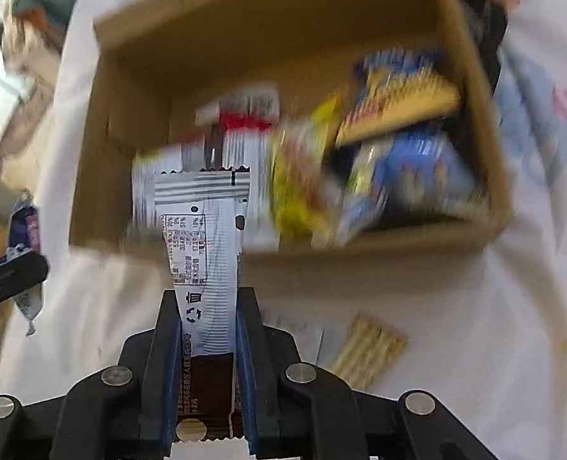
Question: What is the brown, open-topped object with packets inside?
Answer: It is a cardboard box.

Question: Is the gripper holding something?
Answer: Yes, a wrapped bar.

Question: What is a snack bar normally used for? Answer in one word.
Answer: Eating

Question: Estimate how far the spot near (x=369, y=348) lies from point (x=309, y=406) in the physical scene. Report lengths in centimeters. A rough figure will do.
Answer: Approx. 17 cm

